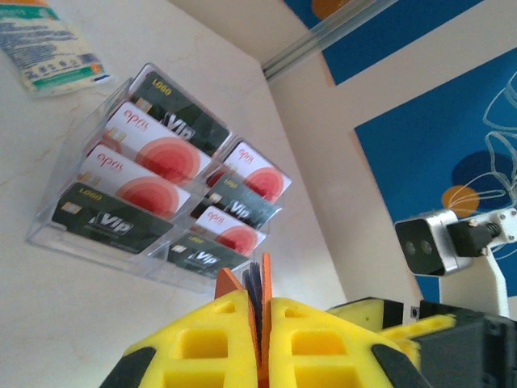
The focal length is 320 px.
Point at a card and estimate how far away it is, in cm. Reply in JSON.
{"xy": [107, 171], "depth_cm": 23.2}
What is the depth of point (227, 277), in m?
0.126
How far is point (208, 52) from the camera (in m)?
0.562
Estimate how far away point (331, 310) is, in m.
0.242
